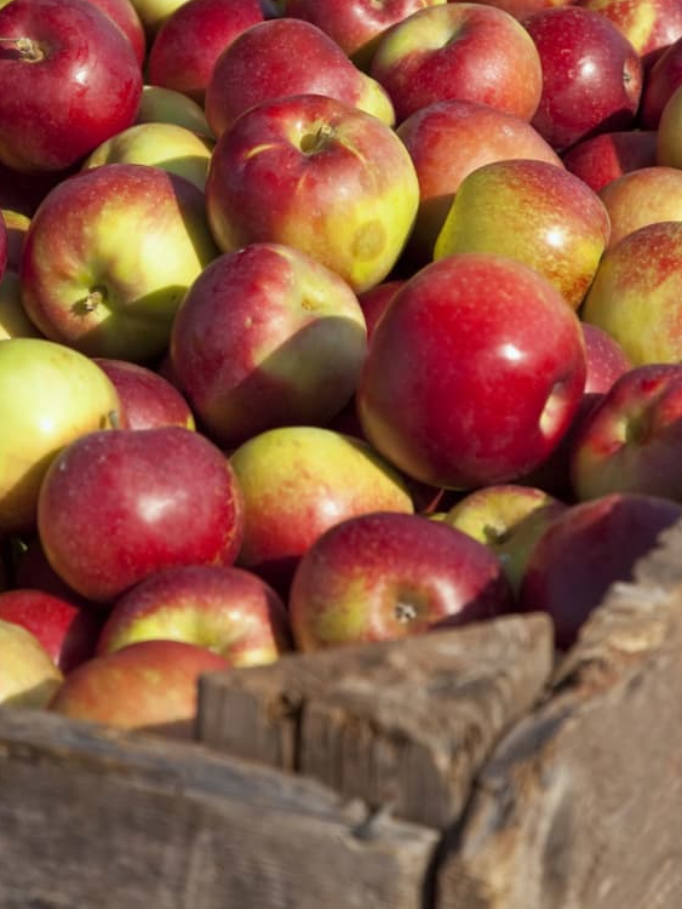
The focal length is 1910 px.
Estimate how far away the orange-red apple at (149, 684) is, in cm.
160.1
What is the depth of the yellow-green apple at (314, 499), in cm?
210.7
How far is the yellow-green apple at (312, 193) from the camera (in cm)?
243.6
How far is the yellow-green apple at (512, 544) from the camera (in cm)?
202.9
